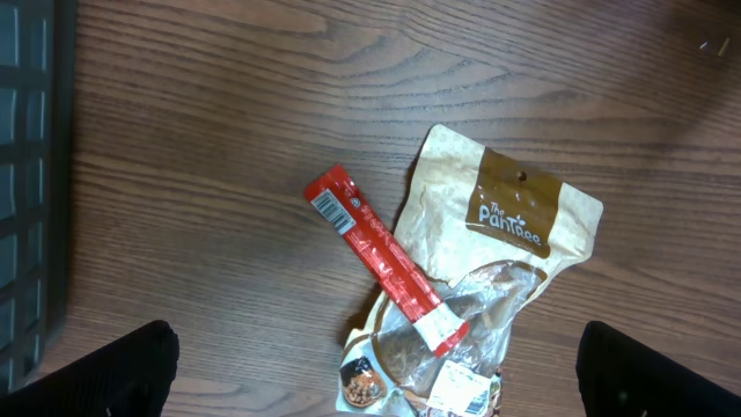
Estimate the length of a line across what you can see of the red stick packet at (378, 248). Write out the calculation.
Actual size ~ 15.8 cm
Opposite edges: (320, 178), (456, 343)
Size in pixels = sqrt((456 - 320)**2 + (343 - 178)**2) = 214 px
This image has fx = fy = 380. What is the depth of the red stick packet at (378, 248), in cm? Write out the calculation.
Depth = focal length * actual size / size in pixels = 380 * 15.8 / 214 = 28.1 cm
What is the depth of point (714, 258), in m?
0.325
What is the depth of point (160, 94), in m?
0.248
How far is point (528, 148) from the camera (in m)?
0.284
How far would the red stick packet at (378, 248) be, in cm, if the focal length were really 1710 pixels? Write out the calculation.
Depth = focal length * actual size / size in pixels = 1710 * 15.8 / 214 = 126.3 cm
